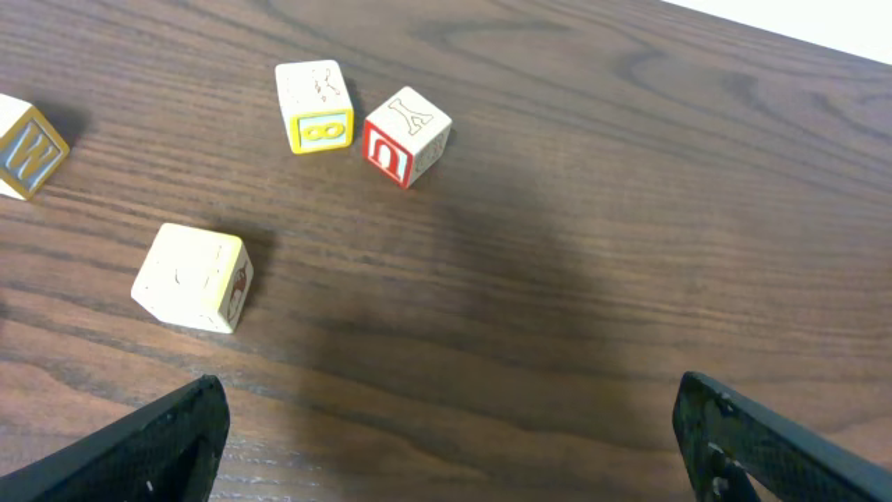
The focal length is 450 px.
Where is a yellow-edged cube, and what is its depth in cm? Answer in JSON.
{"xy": [32, 144], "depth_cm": 18.0}
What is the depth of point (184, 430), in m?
0.084
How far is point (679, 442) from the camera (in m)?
0.090
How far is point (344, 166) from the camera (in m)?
0.228
